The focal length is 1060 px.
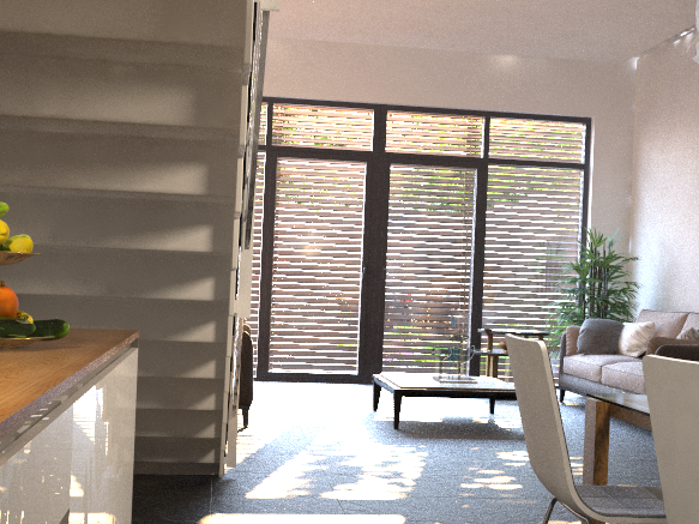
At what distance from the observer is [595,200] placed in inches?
442

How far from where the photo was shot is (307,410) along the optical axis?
28.1 ft

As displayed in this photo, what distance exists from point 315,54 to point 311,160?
1.07m

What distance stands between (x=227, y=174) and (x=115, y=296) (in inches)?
31.9

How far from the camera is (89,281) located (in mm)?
3838

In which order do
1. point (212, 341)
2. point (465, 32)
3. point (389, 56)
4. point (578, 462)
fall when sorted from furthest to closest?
1. point (389, 56)
2. point (465, 32)
3. point (578, 462)
4. point (212, 341)

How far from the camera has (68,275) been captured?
3.83 m

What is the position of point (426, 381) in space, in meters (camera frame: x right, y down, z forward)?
(0.59, 0.92, 8.15)

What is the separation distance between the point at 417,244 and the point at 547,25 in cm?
274

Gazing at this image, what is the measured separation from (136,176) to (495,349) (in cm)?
758

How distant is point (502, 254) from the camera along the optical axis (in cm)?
1127

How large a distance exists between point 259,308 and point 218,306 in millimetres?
6716

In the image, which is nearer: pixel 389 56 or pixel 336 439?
pixel 336 439

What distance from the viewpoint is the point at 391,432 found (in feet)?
24.6

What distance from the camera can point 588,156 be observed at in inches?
446

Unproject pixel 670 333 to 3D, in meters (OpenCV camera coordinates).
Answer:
(2.77, 0.62, 9.08)

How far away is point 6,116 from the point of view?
297 centimetres

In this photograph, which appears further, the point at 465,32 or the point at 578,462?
the point at 465,32

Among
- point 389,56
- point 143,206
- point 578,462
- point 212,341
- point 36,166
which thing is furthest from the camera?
point 389,56

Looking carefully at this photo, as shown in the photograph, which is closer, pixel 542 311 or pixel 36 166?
pixel 36 166

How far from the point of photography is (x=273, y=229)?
10.9 meters

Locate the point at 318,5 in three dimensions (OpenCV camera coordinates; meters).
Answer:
(-0.27, -2.21, 9.20)

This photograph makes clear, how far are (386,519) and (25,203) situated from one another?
2.17 meters
